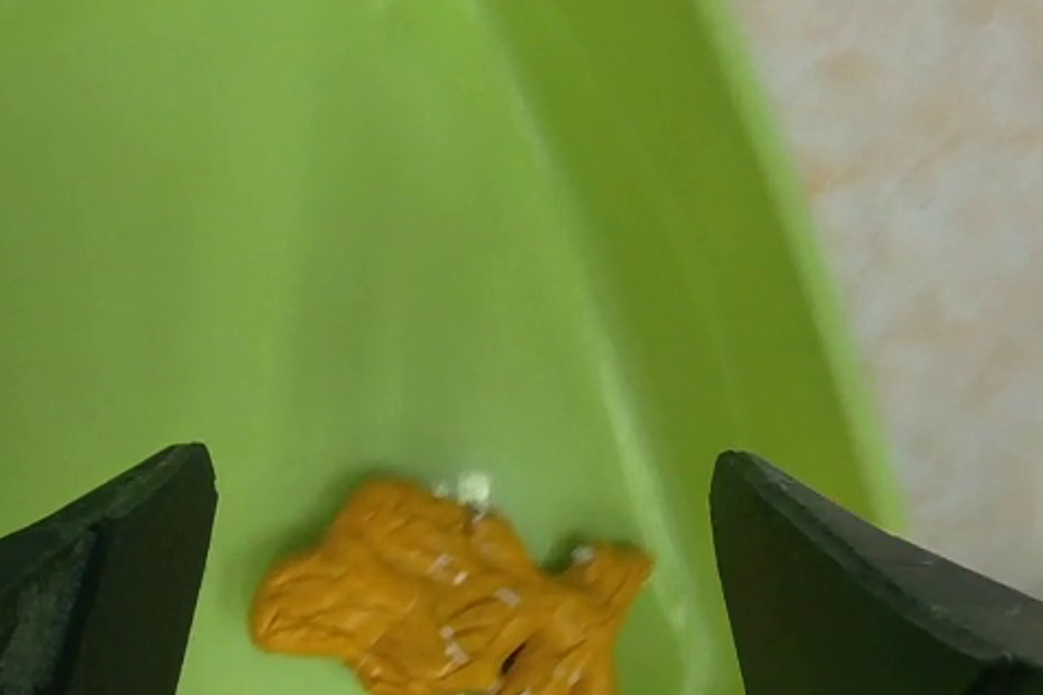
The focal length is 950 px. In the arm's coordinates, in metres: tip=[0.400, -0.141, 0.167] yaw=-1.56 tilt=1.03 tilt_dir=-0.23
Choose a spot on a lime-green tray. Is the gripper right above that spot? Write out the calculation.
Lime-green tray: pixel (75, 147)
Spot straight below the gripper: (280, 471)
Error right in the picture ≈ -0.060 m
Error up in the picture ≈ 0.089 m
Picture right, in the arm's axes = (cos(yaw), sin(yaw)) = (cos(-1.56), sin(-1.56)) = (0.011, -1.000)
Picture up, in the arm's axes = (-sin(yaw), cos(yaw)) = (1.000, 0.011)
Move = error right × picture right + error up × picture up = -0.060 × (0.011, -1.000) + 0.089 × (1.000, 0.011) = (0.088, 0.061) m
Goal = tip + move = (0.400, -0.141) + (0.088, 0.061) = (0.488, -0.080) m
Length of the move = √(0.088² + 0.061²) = 0.107 m
Lined up (within 0.02 m)? 0.107 ≥ 0.02, so no
